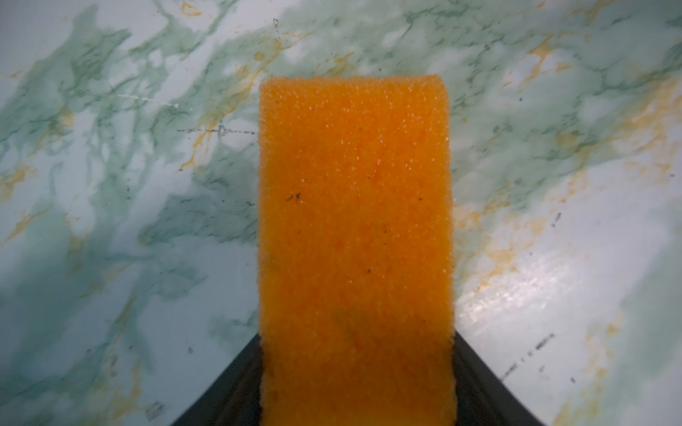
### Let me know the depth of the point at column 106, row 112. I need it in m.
0.122

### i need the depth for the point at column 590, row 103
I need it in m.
0.097

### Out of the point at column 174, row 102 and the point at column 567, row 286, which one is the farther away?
point at column 174, row 102

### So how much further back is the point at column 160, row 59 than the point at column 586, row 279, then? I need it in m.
0.027

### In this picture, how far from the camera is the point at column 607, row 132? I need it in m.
0.096

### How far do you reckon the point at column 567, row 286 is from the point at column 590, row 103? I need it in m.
0.070

